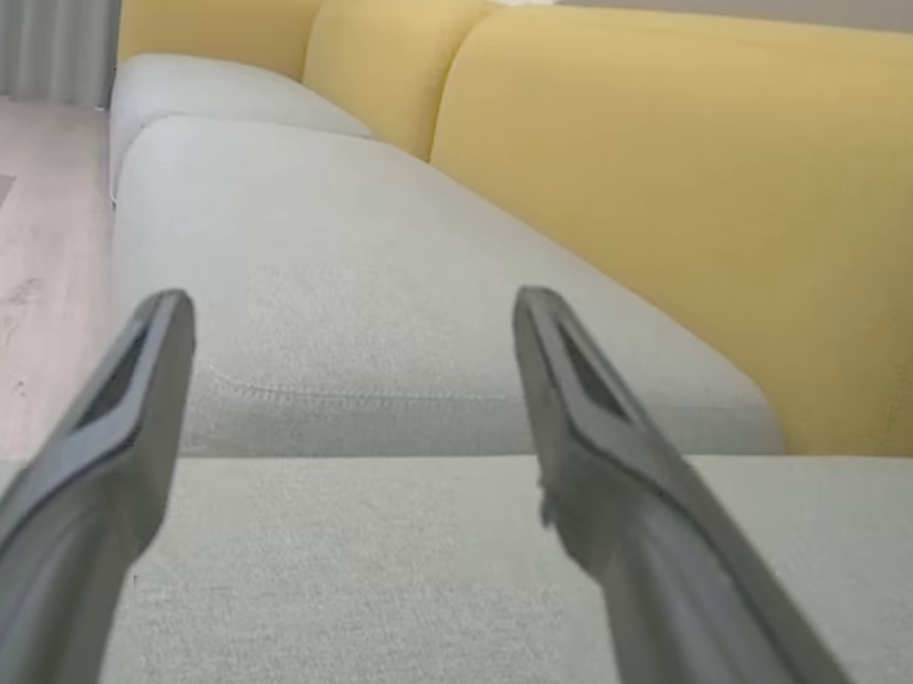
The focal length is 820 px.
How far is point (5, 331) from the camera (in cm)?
132.7
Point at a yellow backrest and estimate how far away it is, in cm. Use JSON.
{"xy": [887, 203], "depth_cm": 70.6}
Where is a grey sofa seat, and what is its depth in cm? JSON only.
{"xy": [351, 270], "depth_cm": 76.3}
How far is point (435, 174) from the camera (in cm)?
137.9
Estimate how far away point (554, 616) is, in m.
0.32
